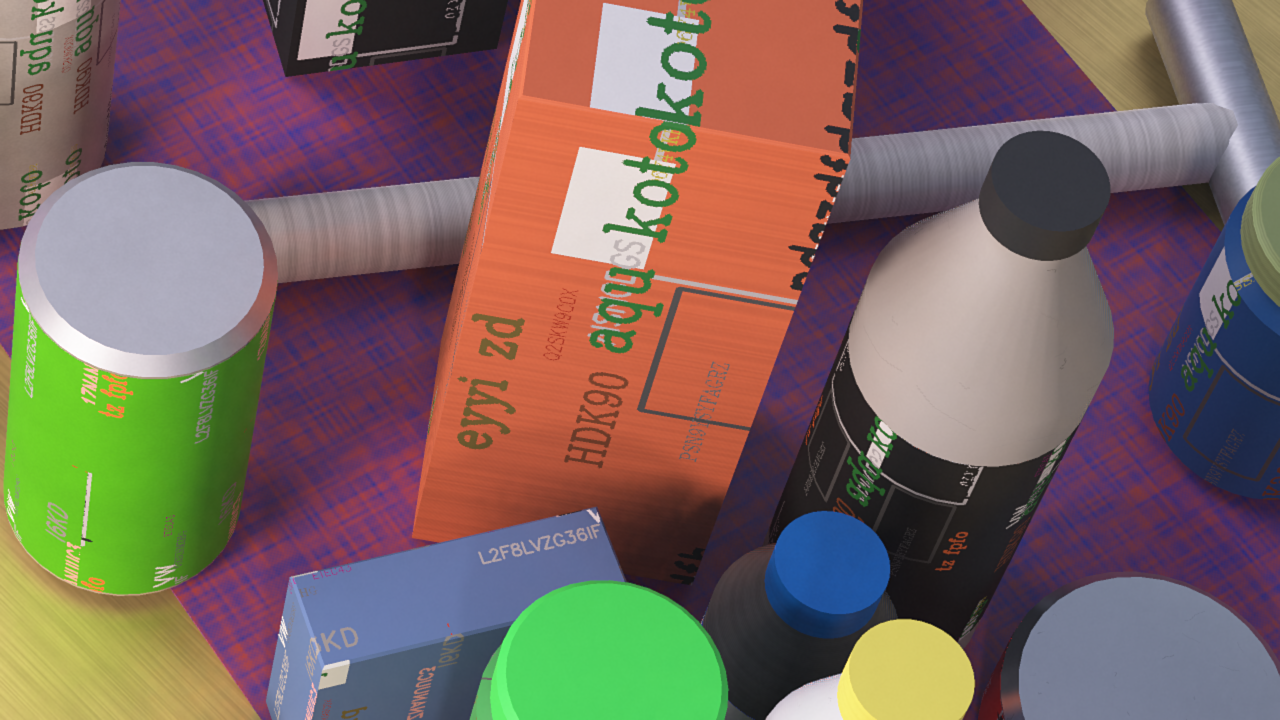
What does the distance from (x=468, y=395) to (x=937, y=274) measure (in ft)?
0.452

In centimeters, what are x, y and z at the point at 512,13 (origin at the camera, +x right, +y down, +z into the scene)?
(-4.0, -10.7, 120.9)

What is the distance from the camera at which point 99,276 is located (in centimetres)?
98.7

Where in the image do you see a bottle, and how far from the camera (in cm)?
[964,381], 98.0 cm

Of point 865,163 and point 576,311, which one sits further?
point 865,163

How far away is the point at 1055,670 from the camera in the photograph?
42.29 inches

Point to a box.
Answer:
[635,264]

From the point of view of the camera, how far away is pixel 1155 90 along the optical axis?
1.237m

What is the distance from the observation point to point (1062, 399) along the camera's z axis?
988 millimetres

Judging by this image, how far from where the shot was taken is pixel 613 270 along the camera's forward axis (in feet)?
3.222

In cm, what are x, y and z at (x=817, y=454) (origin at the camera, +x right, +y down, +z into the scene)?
(4.8, 2.5, 104.8)

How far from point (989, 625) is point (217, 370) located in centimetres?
25.7

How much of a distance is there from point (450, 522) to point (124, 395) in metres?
0.137

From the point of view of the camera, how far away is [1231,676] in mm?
1083

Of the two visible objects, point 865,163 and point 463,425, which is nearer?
point 463,425

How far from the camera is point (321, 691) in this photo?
100.6 cm

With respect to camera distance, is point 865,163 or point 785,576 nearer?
point 785,576

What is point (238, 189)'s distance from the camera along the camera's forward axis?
3.794 ft

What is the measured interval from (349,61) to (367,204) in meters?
0.070
